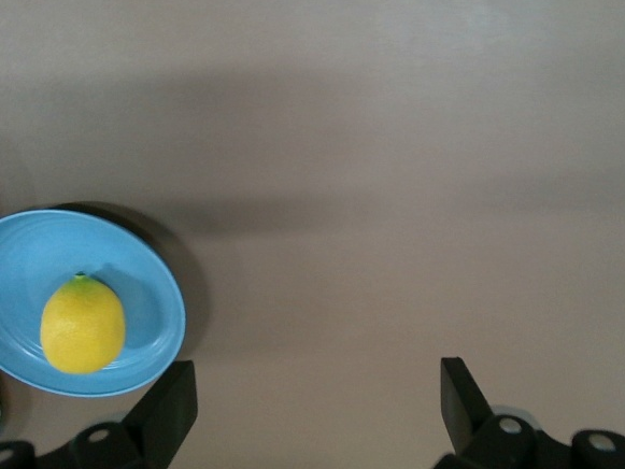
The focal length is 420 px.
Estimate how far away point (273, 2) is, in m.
0.319
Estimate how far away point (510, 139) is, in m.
0.367
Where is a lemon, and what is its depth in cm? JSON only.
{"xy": [82, 321], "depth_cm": 34.1}
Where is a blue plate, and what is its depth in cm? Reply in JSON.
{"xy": [48, 245], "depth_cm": 36.8}
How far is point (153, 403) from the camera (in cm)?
11.8
